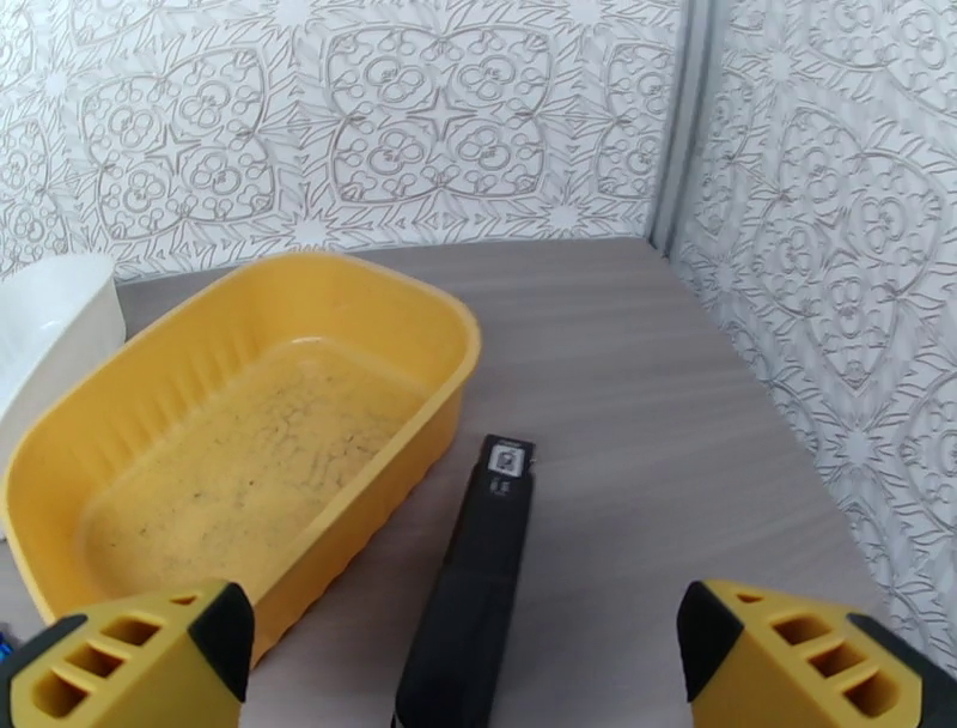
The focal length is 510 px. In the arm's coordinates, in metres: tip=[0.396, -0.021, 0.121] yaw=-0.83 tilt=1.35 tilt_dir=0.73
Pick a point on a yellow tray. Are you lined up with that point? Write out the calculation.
Yellow tray: pixel (250, 438)
Spot straight below the gripper: (483, 682)
Error right in the image ~ -0.125 m
Error up in the image ~ 0.135 m
Image right, in the arm's axes = (cos(yaw), sin(yaw)) = (cos(-0.83), sin(-0.83)) = (0.675, -0.738)
Image up, in the arm's axes = (-sin(yaw), cos(yaw)) = (0.738, 0.675)
Move = error right * image right + error up * image up = -0.125 * (0.675, -0.738) + 0.135 * (0.738, 0.675) = (0.015, 0.183) m
Target = tip + move = (0.396, -0.021) + (0.015, 0.183) = (0.411, 0.162) m
Distance to move = sqrt(0.015**2 + 0.183**2) = 0.184 m
Lined up (within 0.02 m)? 0.184 >= 0.02, so no
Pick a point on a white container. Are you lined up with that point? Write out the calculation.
White container: pixel (58, 345)
Spot straight below the gripper: (483, 682)
Error right in the image ~ -0.252 m
Error up in the image ~ 0.141 m
Image right, in the arm's axes = (cos(yaw), sin(yaw)) = (cos(-0.83), sin(-0.83)) = (0.675, -0.738)
Image up, in the arm's axes = (-sin(yaw), cos(yaw)) = (0.738, 0.675)
Move = error right * image right + error up * image up = -0.252 * (0.675, -0.738) + 0.141 * (0.738, 0.675) = (-0.066, 0.281) m
Target = tip + move = (0.396, -0.021) + (-0.066, 0.281) = (0.330, 0.260) m
Distance to move = sqrt((-0.066)**2 + 0.281**2) = 0.289 m
Lined up (within 0.02 m)? 0.289 >= 0.02, so no
